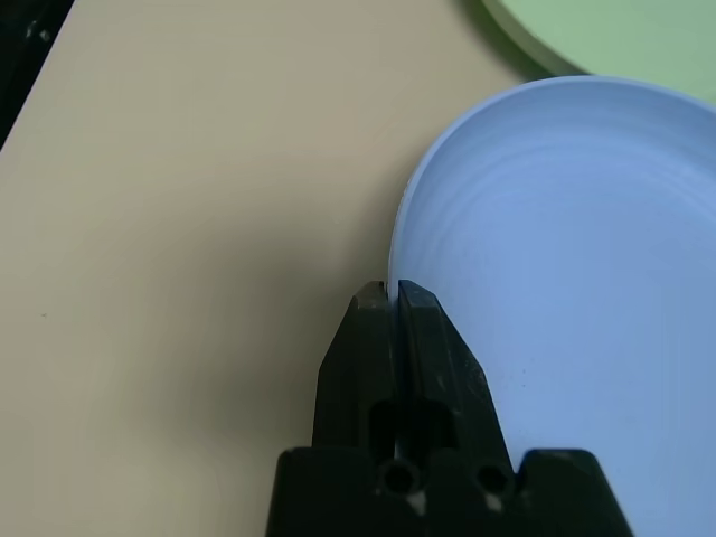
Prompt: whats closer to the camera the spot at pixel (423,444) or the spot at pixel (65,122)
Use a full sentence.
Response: Measured from the camera, the closer of the spot at pixel (423,444) and the spot at pixel (65,122) is the spot at pixel (423,444).

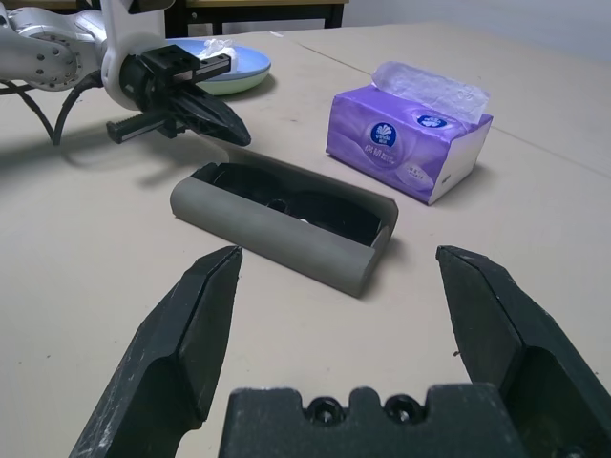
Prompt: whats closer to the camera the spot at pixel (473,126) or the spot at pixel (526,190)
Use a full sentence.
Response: Measured from the camera, the closer of the spot at pixel (473,126) and the spot at pixel (526,190) is the spot at pixel (473,126).

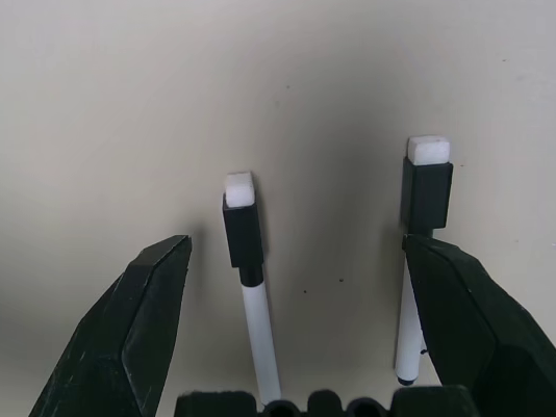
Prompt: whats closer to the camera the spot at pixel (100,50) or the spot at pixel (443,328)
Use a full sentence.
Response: Measured from the camera, the closer of the spot at pixel (100,50) and the spot at pixel (443,328) is the spot at pixel (443,328).

